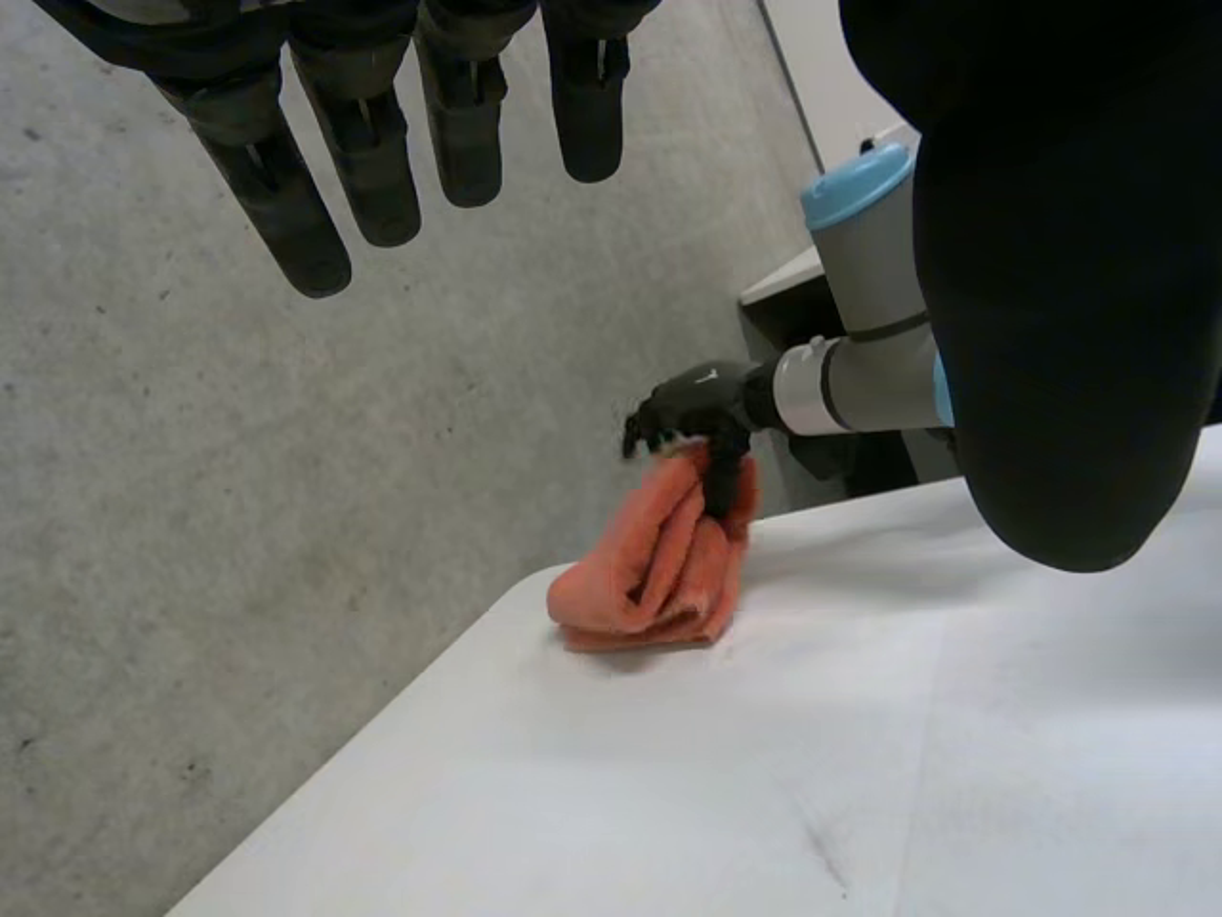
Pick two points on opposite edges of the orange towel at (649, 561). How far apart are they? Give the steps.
Actual size ≈ 16.3 cm
Opposite edges: (633, 646), (670, 457)
Size in pixels = √((670 − 633)² + (646 − 457)²) = 193 px
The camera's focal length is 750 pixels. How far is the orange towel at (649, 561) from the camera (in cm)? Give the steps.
Distance from the camera = focal length × actual size / size in pixels = 750 × 16.3 / 193 = 63.3 cm
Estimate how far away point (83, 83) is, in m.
0.660
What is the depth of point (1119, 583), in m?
0.433
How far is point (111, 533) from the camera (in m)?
0.597
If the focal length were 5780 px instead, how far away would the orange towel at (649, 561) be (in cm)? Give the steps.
Distance from the camera = focal length × actual size / size in pixels = 5780 × 16.3 / 193 = 488.2 cm
